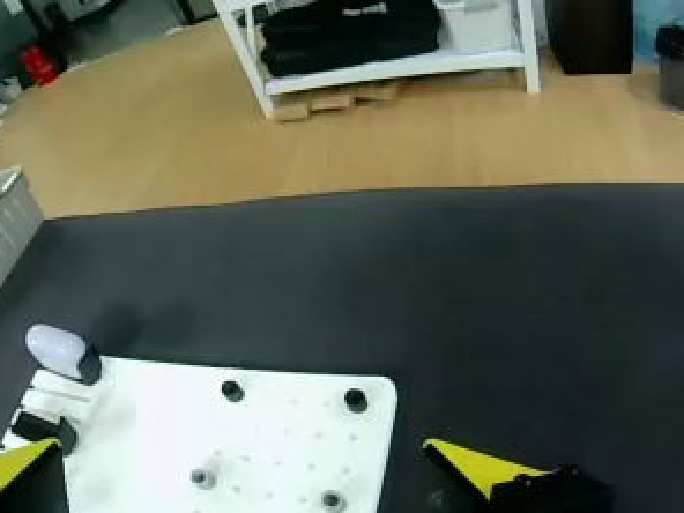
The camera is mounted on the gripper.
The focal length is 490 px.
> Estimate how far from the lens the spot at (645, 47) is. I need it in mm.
1711 mm
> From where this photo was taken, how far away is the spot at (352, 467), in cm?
24.9 cm
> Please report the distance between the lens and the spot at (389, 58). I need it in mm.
1880 mm
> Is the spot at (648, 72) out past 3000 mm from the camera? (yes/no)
no
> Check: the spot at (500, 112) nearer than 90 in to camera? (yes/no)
yes
